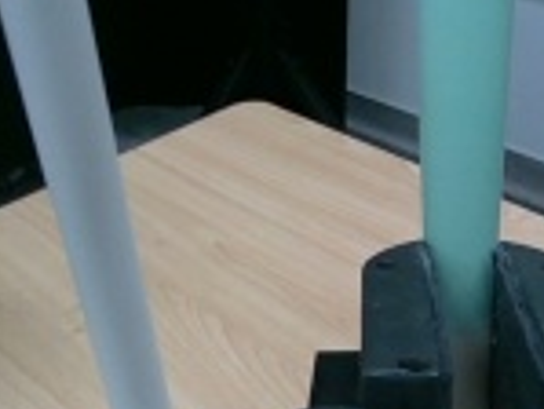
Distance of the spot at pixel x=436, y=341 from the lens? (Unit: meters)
0.078 meters

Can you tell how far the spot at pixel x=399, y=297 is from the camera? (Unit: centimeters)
8.7 centimeters

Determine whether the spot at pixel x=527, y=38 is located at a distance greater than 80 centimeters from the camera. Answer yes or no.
Yes

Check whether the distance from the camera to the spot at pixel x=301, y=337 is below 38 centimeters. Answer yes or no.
No

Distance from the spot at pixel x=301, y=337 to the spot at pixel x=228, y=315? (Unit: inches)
2.1 inches

